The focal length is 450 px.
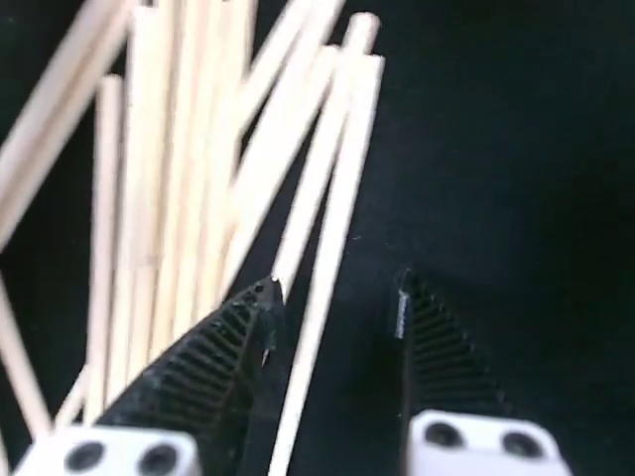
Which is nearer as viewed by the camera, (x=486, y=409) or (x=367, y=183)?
(x=486, y=409)

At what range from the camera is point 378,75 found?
0.122 m

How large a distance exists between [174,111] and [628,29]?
0.407 feet

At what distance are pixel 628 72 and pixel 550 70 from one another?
22 millimetres

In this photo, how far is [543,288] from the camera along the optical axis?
138mm

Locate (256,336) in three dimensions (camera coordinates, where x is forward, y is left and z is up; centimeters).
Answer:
(11.0, 1.4, -2.6)

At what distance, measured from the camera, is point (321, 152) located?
0.416ft

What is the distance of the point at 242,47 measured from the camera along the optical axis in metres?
0.115

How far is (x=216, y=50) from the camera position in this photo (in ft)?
0.377

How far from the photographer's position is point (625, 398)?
0.489 ft

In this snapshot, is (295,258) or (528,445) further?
(295,258)

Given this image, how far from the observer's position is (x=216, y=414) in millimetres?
83

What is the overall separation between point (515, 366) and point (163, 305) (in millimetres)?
113

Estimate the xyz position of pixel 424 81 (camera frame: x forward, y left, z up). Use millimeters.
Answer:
(123, -31, 41)

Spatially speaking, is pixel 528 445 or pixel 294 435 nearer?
pixel 528 445

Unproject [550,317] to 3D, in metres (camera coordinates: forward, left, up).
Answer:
(0.141, -0.074, -0.027)

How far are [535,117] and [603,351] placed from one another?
79mm

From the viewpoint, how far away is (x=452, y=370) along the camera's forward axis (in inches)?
3.66

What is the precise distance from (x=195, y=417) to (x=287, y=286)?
59 mm

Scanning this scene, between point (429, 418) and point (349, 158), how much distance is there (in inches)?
2.90

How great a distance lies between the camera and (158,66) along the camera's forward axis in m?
0.116
